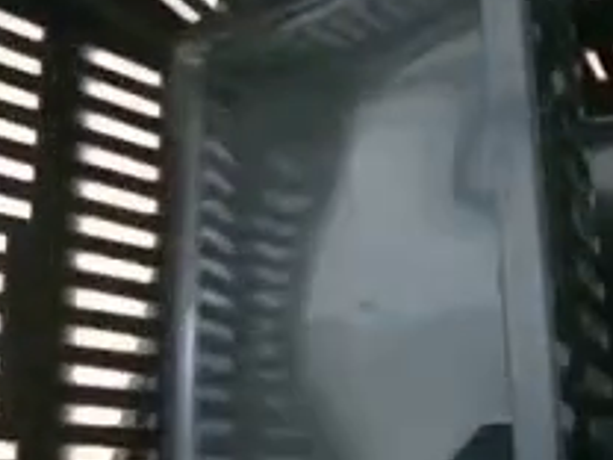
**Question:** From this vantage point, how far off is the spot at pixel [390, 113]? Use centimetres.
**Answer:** around 17.7 cm

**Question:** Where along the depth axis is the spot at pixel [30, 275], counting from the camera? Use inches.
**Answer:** around 7.3 in

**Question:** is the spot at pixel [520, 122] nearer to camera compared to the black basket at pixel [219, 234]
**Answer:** yes

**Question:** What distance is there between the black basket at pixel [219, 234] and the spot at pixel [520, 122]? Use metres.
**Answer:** around 0.106 m

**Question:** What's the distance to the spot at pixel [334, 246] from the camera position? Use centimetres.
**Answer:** around 17.8 cm

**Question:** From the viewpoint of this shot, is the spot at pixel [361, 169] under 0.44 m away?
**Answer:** yes

